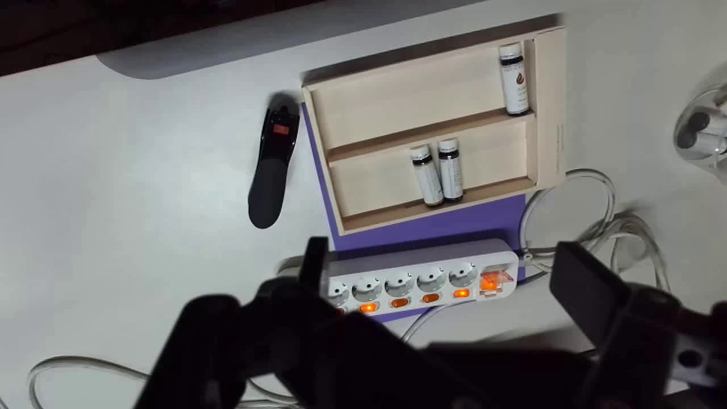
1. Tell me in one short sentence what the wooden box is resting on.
The wooden box is resting on a purple sheet.
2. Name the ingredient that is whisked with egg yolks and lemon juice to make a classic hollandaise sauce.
Melted butter
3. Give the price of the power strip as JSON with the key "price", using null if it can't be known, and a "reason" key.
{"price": null, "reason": "The photo doesn't show what the power strip cost."}
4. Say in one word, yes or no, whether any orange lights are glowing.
Yes
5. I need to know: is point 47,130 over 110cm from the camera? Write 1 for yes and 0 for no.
0
